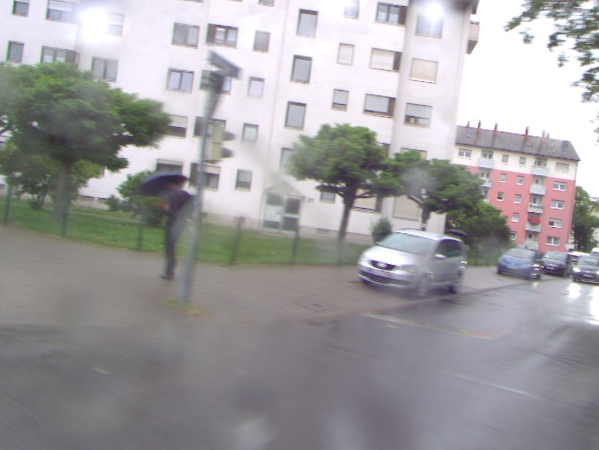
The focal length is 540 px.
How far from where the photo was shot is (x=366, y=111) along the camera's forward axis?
123 ft

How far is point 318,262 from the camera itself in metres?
17.0

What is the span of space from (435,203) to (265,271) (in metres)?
15.0

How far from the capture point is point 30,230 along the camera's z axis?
52.8 feet

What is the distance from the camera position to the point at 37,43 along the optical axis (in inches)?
1402

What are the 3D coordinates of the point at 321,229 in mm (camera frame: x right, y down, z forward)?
(1434, 262, 33551)

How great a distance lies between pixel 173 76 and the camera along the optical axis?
3594 centimetres

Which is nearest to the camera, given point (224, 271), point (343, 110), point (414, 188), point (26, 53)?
point (224, 271)

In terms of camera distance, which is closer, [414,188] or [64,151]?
[64,151]

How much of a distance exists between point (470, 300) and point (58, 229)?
11.7 meters

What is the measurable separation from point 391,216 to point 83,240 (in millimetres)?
21835

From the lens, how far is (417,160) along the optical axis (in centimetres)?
2676

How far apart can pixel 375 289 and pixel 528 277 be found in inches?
576

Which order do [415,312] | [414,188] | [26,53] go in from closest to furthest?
[415,312] → [414,188] → [26,53]

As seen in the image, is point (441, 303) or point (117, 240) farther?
point (117, 240)

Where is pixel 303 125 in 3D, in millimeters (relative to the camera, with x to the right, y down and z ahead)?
(343, -5814, 33632)

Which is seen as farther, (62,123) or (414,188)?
(414,188)

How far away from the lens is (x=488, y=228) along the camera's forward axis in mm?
38621

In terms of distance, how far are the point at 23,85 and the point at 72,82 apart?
119 cm

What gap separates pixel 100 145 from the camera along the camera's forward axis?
60.4 feet

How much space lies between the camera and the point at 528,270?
2515 centimetres

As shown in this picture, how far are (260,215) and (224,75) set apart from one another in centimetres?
2528

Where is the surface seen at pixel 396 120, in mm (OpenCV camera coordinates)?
(6090, -6275, 33642)
